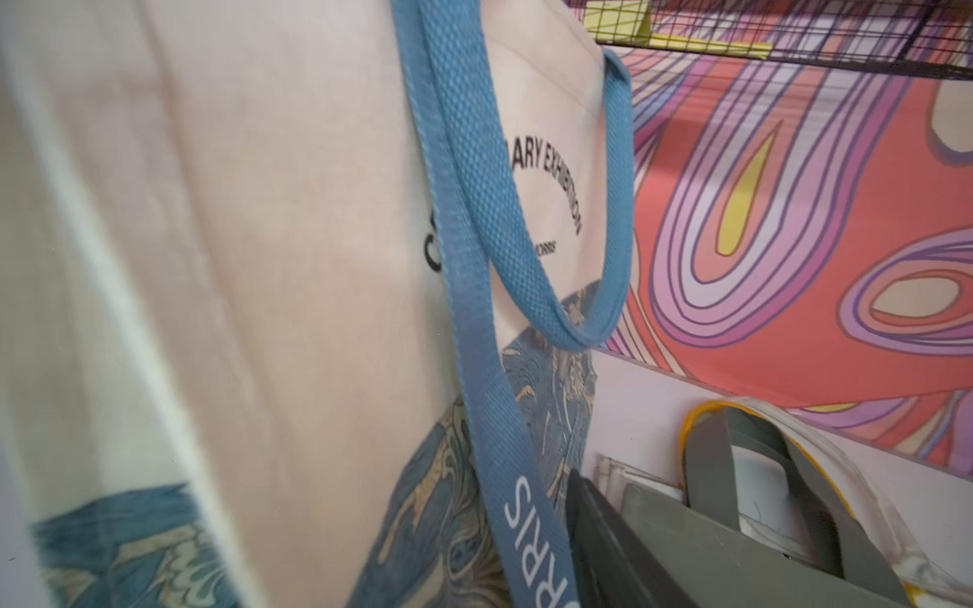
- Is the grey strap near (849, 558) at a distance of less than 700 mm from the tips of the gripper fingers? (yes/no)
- yes
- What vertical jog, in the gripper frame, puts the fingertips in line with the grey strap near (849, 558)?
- 209 mm down
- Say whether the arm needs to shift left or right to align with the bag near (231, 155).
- left
